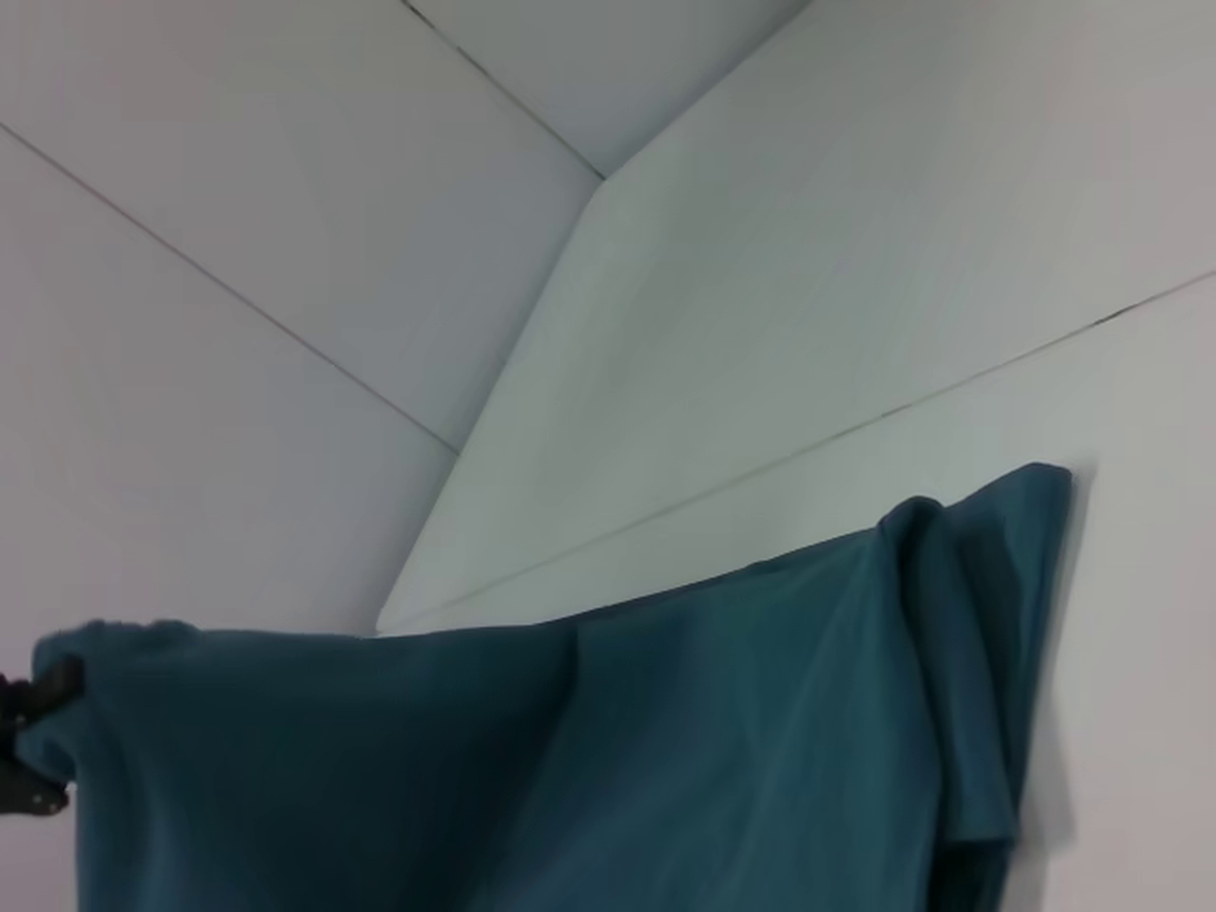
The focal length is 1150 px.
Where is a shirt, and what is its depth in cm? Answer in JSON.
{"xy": [724, 741], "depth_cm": 46.2}
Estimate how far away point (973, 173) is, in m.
0.604
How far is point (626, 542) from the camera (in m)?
0.675
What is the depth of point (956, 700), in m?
0.370
